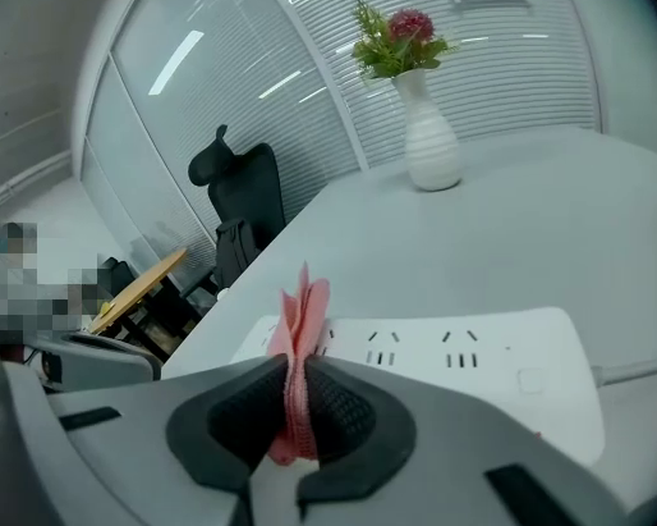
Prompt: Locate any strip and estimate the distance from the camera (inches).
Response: (458,355), 3.4 inches

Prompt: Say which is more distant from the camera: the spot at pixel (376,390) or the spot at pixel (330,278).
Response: The spot at pixel (330,278).

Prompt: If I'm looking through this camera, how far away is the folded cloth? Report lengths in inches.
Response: Approx. 4.0 inches.

